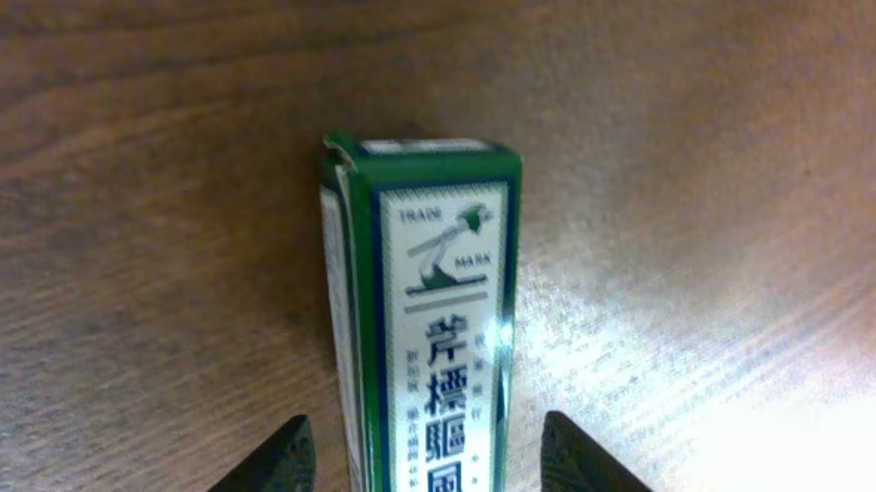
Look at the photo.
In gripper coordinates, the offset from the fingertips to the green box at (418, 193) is 0.1 cm left, 4.9 cm up and 0.2 cm forward.
